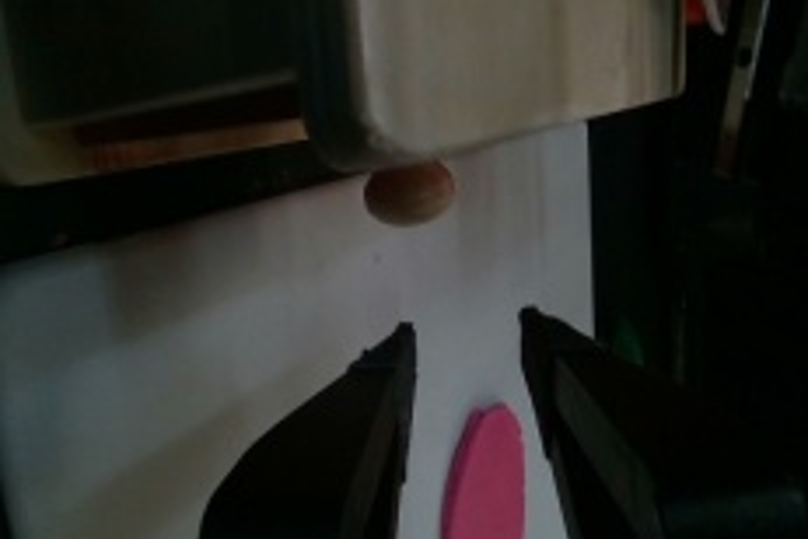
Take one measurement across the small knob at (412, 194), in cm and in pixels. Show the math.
Actual span ≈ 2.2 cm
Opposite edges: (370, 205), (451, 184)
Span in pixels = √((451 − 370)² + (205 − 184)²) = 84 px
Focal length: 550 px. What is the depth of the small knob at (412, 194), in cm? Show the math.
Depth = focal length × actual span / span in pixels = 550 × 2.2 / 84 = 14.4 cm
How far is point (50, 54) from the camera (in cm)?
9.8
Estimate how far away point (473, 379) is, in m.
0.280
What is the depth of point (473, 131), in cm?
6.6
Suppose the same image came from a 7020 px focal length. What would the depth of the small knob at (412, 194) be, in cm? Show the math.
Depth = focal length × actual span / span in pixels = 7020 × 2.2 / 84 = 183.9 cm
